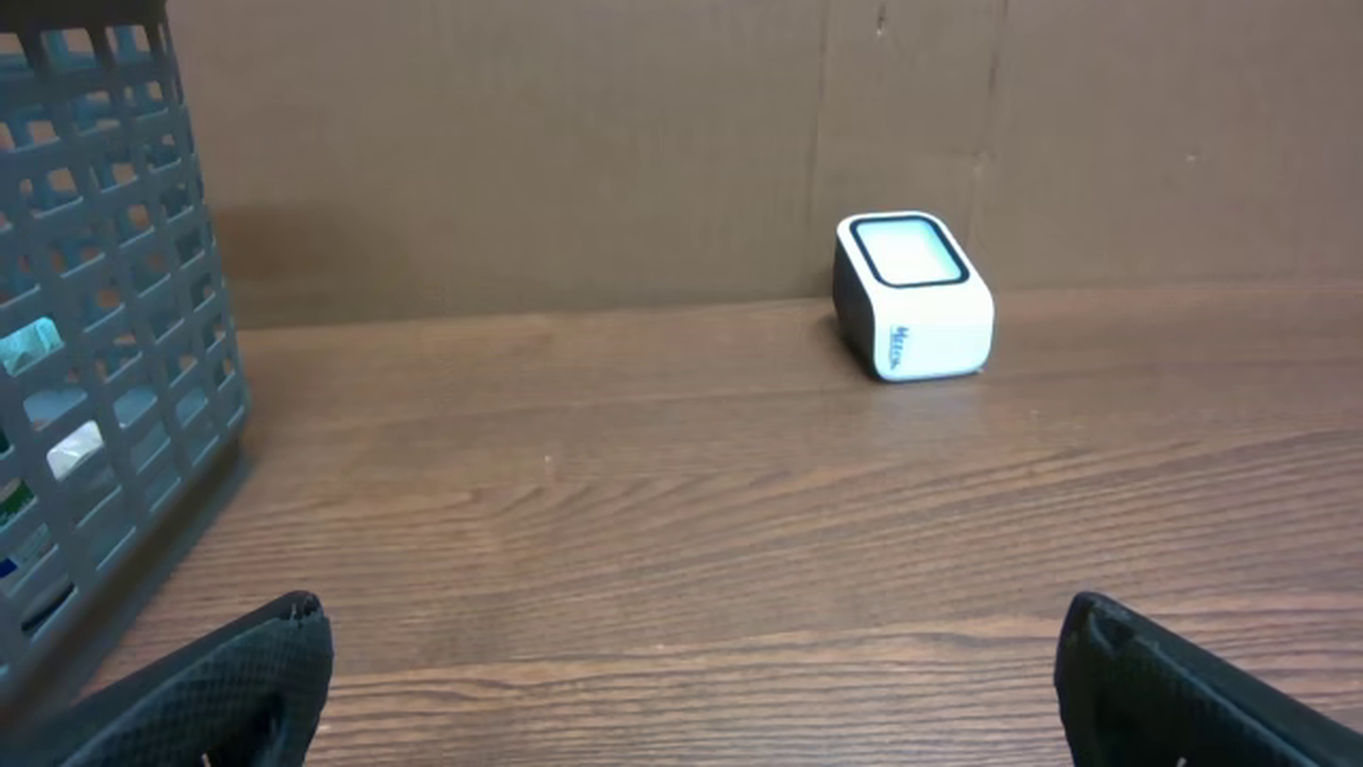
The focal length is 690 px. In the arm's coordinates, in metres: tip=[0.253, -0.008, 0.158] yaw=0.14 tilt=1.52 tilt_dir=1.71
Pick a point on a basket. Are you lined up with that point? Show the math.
Basket: at (120, 365)
Spot straight below the gripper: below the picture
Offset right in the picture: about -0.246 m
Offset up in the picture: about 0.197 m
Picture right, in the arm's axes = (cos(yaw), sin(yaw)) = (cos(0.14), sin(0.14)) = (0.990, 0.140)
Picture up, in the arm's axes = (-sin(yaw), cos(yaw)) = (-0.140, 0.990)
Move = offset right * picture right + offset up * picture up = -0.246 * (0.990, 0.140) + 0.197 * (-0.140, 0.990) = (-0.271, 0.161) m
New position = tip + move = (0.253, -0.008) + (-0.271, 0.161) = (-0.018, 0.153) m
Length of the move = sqrt((-0.271)^2 + 0.161^2) = 0.315 m
Lined up (within 0.02 m)? 0.315 >= 0.02, so no
